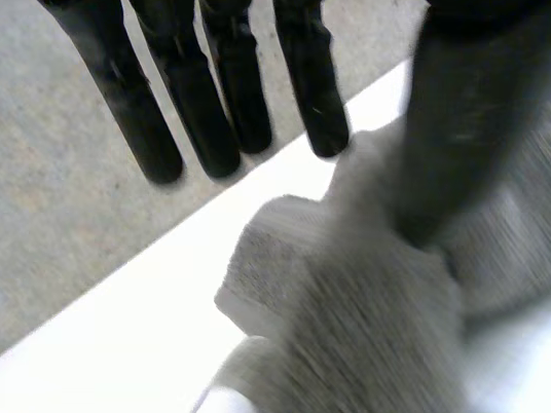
- camera depth of point 93,144: 57.9 cm
- point 145,191 observed depth: 61.5 cm
- point 65,98 ↔ point 8,91 distance: 6.4 cm
- distance from point 145,191 to point 73,308: 19.0 cm
- point 1,314 z distance from camera: 55.6 cm
